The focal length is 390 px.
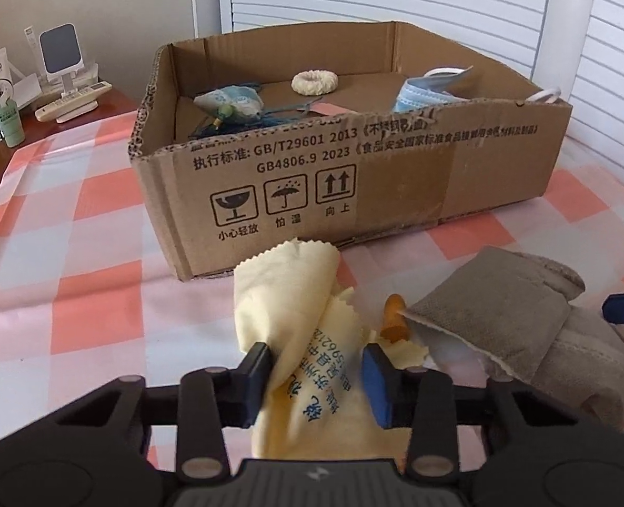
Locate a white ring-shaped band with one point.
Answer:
(314, 82)

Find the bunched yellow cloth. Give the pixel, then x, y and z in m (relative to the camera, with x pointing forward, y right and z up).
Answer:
[301, 327], at (0.145, -0.004, -0.028)

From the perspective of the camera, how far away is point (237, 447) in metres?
0.14

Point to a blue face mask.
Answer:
[428, 98]

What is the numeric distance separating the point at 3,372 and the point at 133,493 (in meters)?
0.17

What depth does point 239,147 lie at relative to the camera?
6.12 inches

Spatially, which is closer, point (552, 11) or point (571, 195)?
point (571, 195)

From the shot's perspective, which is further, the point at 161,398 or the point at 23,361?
the point at 23,361

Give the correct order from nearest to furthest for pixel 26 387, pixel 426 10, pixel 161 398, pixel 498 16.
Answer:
pixel 161 398 → pixel 26 387 → pixel 498 16 → pixel 426 10

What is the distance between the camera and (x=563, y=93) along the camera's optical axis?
0.35 metres

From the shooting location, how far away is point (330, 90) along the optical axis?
350 mm

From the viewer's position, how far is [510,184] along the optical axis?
22.6 cm

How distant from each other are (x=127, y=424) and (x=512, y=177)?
0.24 m

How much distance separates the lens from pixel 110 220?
0.790 ft

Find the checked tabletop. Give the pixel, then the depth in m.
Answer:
[75, 296], 0.193 m

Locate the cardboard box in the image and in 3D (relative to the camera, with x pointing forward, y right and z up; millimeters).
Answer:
[364,180], at (189, 26, 36)

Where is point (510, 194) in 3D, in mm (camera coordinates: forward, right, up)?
(232, 130, 39)

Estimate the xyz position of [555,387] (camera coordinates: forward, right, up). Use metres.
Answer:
(0.139, 0.105, -0.058)

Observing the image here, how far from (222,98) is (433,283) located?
0.608 feet

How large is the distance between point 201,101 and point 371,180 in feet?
0.46

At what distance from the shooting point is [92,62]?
2.149 ft

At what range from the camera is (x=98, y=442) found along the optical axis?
0.195ft
